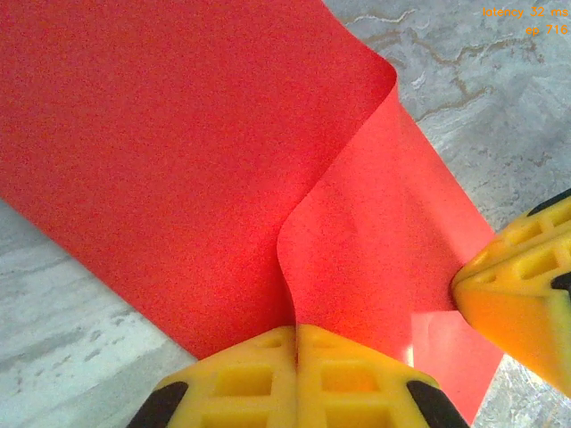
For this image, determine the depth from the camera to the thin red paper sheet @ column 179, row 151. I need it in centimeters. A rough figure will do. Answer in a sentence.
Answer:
The depth of the thin red paper sheet @ column 179, row 151 is 9 cm.
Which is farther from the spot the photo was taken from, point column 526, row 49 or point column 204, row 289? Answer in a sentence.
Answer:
When point column 526, row 49 and point column 204, row 289 are compared by camera distance, the farther is point column 526, row 49.
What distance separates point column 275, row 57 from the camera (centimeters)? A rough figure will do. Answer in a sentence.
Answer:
The range from the camera to point column 275, row 57 is 10 cm.
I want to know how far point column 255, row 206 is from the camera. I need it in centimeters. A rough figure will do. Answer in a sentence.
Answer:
The distance between the lens and point column 255, row 206 is 9 cm.
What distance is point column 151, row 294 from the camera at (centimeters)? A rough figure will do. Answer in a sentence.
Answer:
From where the picture was taken, point column 151, row 294 is about 8 cm away.
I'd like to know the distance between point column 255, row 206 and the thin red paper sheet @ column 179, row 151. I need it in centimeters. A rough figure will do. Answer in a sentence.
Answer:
The 3D distance between point column 255, row 206 and the thin red paper sheet @ column 179, row 151 comes to 2 cm.
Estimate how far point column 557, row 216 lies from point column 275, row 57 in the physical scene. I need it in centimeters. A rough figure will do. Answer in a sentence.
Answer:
The estimated distance from point column 557, row 216 to point column 275, row 57 is 10 cm.
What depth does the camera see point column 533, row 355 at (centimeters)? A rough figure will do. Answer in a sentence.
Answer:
From where the picture was taken, point column 533, row 355 is about 10 cm away.
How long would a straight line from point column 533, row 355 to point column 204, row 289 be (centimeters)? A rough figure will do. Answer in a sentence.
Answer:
Point column 533, row 355 and point column 204, row 289 are 9 cm apart.
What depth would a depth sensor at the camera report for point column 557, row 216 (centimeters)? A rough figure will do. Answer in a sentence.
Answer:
The distance from the camera to point column 557, row 216 is 11 cm.
